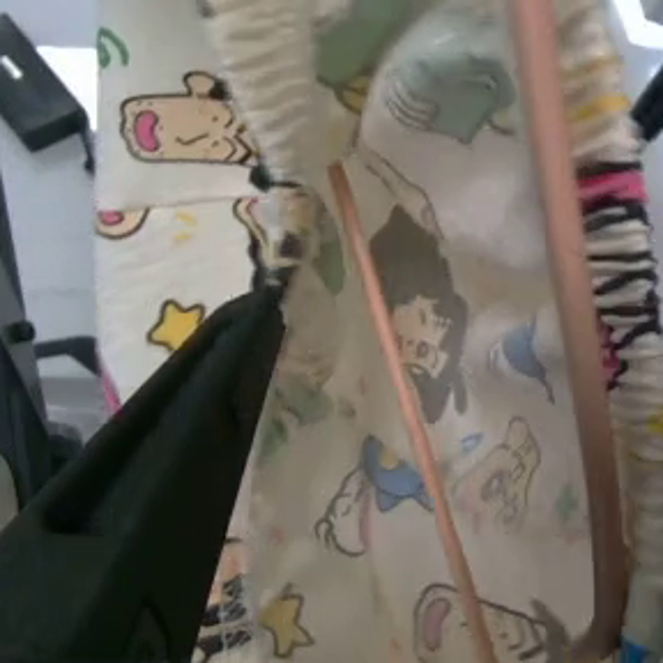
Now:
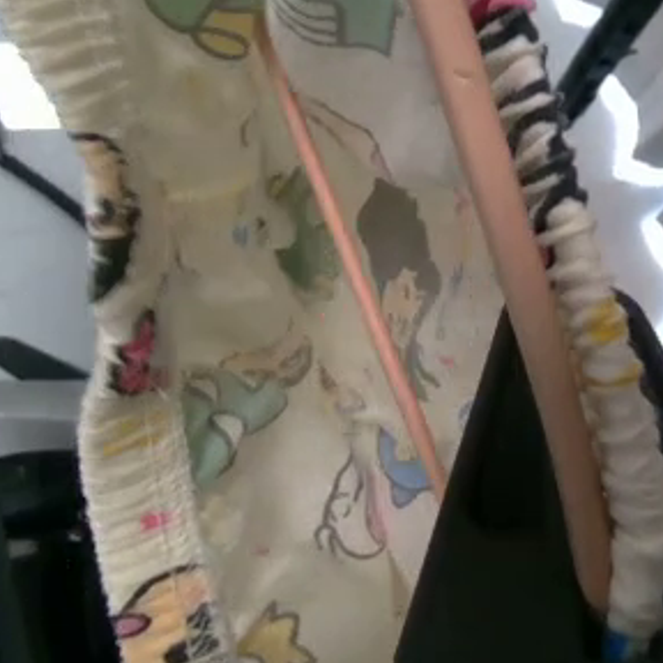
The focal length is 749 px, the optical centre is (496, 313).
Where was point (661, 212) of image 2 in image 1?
out of view
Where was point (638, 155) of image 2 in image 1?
out of view
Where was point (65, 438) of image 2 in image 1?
hidden
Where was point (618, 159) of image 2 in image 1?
out of view
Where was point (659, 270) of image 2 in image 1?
out of view
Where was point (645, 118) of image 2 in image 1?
out of view
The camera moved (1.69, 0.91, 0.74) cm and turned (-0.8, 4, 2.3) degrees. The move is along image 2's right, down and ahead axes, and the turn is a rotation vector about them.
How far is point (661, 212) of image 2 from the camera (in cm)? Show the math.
Match in image 1: out of view, so can't triangulate
Estimated depth ≈ 133.4 cm
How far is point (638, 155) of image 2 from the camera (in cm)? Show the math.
Match in image 1: out of view, so can't triangulate
Estimated depth ≈ 135.9 cm
